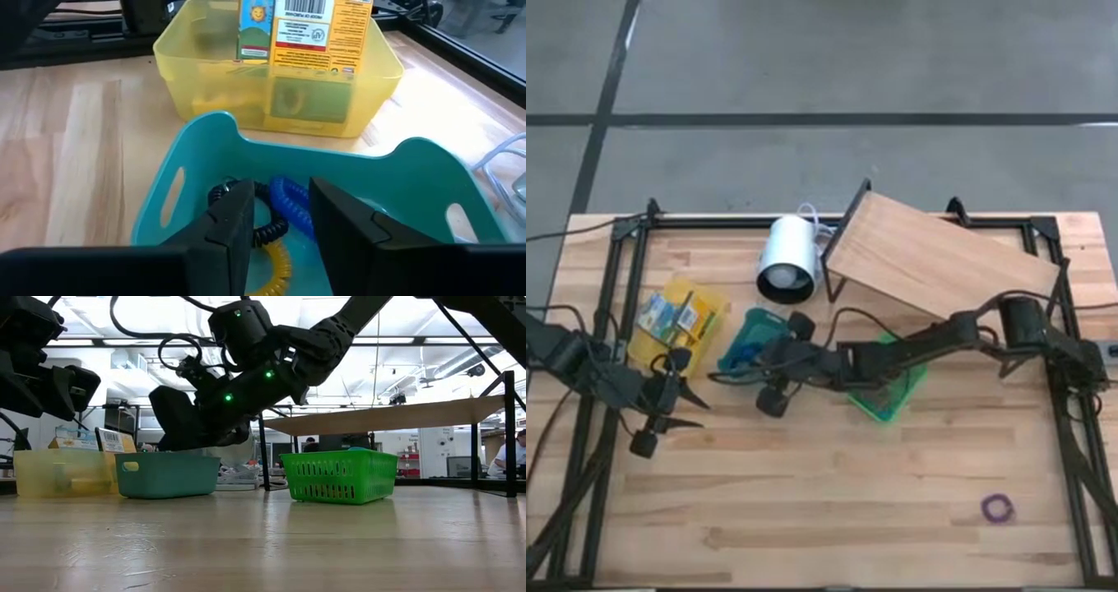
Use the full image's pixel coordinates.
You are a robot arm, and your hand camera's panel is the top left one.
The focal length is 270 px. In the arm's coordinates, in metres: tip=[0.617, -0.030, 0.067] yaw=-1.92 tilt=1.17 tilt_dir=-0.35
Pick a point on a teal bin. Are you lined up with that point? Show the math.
Teal bin: at (427, 176)
Where the gripper would land if it went straight down: (277, 259)
Gap right in the picture ~ 0.087 m
Gap up in the picture ~ 0.034 m
Picture right, in the arm's axes = (cos(yaw), sin(yaw)) = (cos(-1.92), sin(-1.92)) = (-0.342, -0.940)
Picture up, in the arm's axes = (-sin(yaw), cos(yaw)) = (0.940, -0.342)
Move = gap right * picture right + gap up * picture up = 0.087 * (-0.342, -0.940) + 0.034 * (0.940, -0.342) = (0.002, -0.093) m
Target = tip + move = (0.617, -0.030) + (0.002, -0.093) = (0.619, -0.123) m
Length of the move = sqrt(0.002**2 + (-0.093)**2) = 0.093 m
Lined up (within 0.02 m)? 0.093 >= 0.02, so no
